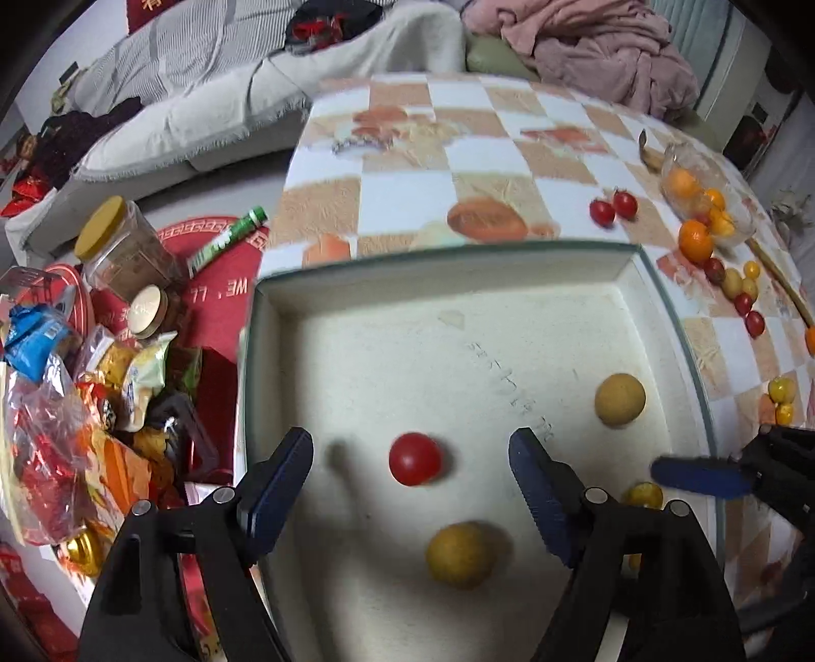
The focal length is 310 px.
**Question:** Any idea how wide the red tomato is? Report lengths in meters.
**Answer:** 0.02

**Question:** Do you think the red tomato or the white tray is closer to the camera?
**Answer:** red tomato

